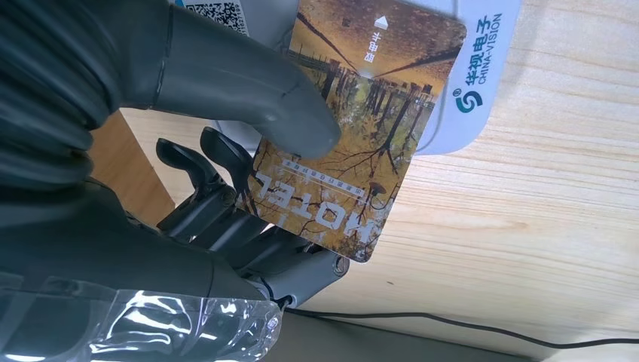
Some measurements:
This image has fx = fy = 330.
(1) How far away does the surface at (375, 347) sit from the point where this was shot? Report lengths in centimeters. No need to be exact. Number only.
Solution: 37
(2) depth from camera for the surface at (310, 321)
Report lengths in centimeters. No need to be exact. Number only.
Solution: 39
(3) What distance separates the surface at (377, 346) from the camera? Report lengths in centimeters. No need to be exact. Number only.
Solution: 37
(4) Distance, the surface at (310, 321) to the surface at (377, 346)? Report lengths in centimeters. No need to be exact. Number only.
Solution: 8
